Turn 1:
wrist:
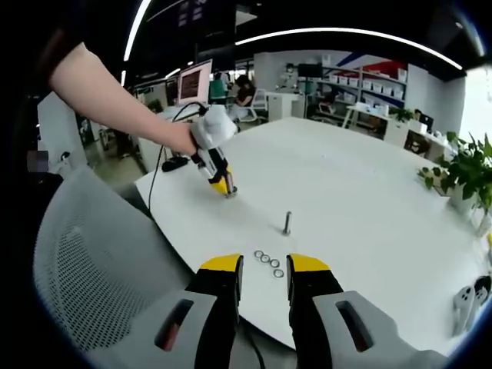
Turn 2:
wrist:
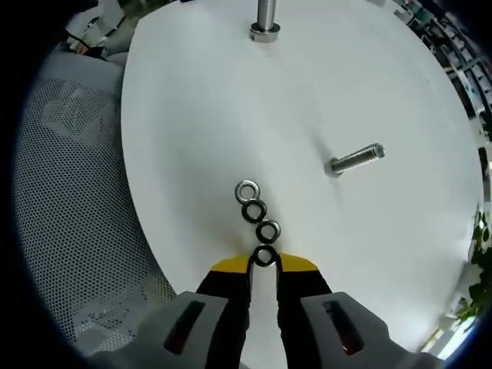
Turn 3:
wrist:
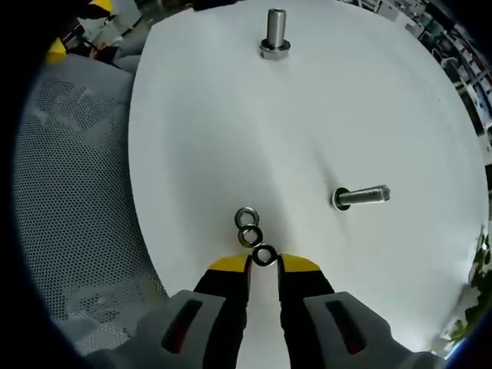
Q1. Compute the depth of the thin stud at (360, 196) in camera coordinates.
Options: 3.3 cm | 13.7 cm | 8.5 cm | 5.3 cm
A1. 8.5 cm

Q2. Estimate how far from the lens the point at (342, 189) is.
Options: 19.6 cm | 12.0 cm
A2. 12.0 cm

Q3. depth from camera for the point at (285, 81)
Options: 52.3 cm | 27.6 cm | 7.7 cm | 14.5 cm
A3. 14.5 cm

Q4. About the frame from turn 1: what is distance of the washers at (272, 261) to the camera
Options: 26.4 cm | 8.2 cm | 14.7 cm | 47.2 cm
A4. 26.4 cm

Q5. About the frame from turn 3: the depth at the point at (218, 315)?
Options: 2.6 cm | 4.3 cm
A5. 4.3 cm

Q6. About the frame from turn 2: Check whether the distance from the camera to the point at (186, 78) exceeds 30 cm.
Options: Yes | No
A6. No

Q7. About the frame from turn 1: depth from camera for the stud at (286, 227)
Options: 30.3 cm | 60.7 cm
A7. 30.3 cm

